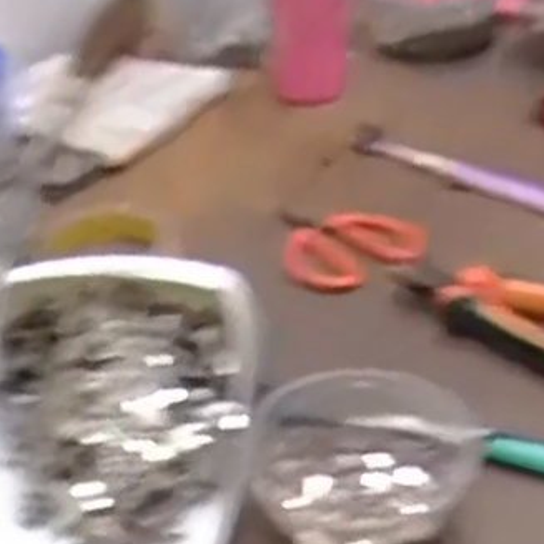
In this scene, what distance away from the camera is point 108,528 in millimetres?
559

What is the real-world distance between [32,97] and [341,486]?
475 mm

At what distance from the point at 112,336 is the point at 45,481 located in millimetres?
87

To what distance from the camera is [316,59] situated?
1.054m

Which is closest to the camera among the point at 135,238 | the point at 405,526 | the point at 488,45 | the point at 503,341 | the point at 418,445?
the point at 405,526

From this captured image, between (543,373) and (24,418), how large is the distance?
0.929ft

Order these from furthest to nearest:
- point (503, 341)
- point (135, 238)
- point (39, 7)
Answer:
point (39, 7) > point (135, 238) > point (503, 341)

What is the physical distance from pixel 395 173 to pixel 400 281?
0.167 m

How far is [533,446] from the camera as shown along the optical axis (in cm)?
60.2

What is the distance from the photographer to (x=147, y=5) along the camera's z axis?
111.7cm

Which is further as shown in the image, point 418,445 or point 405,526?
point 418,445

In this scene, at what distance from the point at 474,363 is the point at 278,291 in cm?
13.5

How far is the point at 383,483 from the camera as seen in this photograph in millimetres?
587

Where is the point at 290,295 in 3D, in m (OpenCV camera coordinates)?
(0.011, 0.015, 0.751)

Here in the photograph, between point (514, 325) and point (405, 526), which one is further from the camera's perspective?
point (514, 325)

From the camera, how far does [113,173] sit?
0.895m

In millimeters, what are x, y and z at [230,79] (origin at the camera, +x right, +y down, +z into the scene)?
(-36, -168, 1029)

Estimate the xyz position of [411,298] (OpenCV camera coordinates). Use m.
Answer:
(0.084, 0.016, 0.725)

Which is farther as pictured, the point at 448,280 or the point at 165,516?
the point at 448,280

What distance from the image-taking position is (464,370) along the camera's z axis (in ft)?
2.244

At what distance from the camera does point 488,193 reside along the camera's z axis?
0.823 meters

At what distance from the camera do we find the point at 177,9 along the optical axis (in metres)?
1.101

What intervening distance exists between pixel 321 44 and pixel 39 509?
0.582 meters
